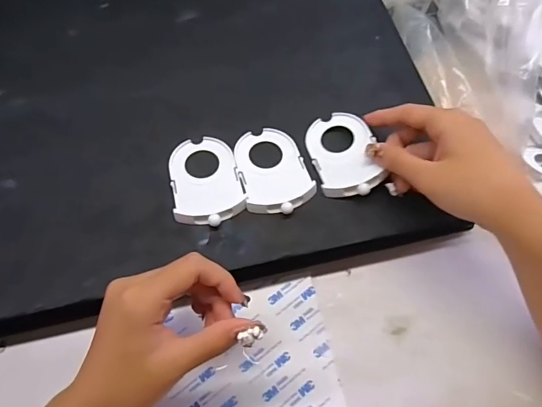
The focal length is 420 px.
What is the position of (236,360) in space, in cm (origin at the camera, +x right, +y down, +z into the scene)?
(-2.7, 12.3, 33.2)

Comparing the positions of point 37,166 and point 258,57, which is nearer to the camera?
point 37,166

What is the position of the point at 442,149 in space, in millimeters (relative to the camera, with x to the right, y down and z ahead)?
(124, -39, 305)

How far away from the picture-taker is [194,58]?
40.9 cm

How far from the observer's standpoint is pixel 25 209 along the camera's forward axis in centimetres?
34.8

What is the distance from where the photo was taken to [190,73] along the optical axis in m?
0.401

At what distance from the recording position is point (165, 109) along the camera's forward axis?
379mm

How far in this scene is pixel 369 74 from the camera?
41.0 centimetres

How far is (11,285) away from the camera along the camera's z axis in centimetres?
32.4

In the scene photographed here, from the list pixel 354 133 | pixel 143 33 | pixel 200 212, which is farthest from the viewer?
pixel 143 33

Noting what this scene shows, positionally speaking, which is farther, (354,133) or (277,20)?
(277,20)

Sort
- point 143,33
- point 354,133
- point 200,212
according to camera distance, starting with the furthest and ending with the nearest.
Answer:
point 143,33
point 354,133
point 200,212

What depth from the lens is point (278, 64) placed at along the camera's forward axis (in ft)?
1.363

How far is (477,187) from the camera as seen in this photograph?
0.282m

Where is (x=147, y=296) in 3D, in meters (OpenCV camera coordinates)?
(-0.072, 0.054, 0.248)

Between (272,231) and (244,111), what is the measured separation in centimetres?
12.0

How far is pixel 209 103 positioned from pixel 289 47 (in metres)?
0.106

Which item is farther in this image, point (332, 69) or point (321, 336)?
point (332, 69)

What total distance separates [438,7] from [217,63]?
25.4cm

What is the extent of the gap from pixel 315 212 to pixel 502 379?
0.629ft

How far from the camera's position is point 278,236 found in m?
0.336

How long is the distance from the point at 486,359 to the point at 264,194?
21.6cm

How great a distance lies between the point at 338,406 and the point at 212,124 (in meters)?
0.253
